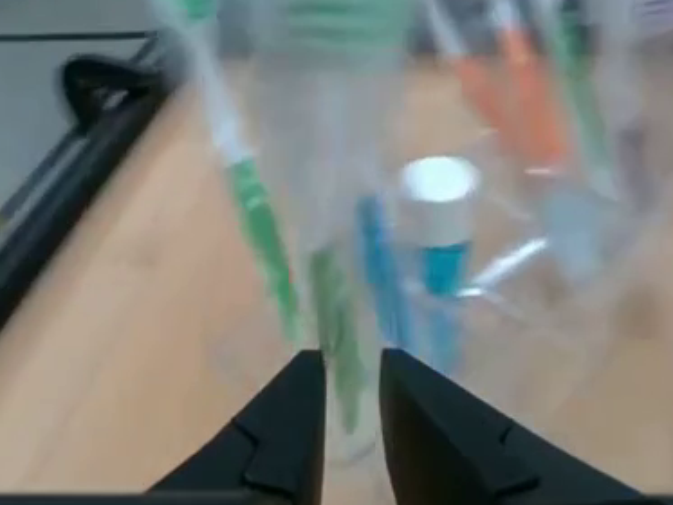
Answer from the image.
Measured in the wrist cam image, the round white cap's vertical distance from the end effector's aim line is 0.8 in up.
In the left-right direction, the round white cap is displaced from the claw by 1.4 in right.
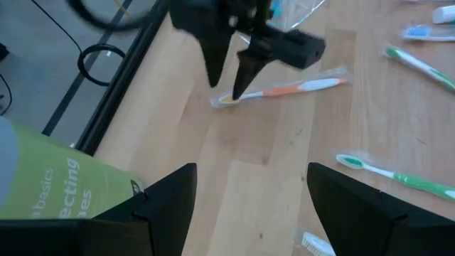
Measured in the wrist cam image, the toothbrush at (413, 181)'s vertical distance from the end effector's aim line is 3.5 in down.
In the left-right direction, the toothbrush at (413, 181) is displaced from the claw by 7.9 in right.
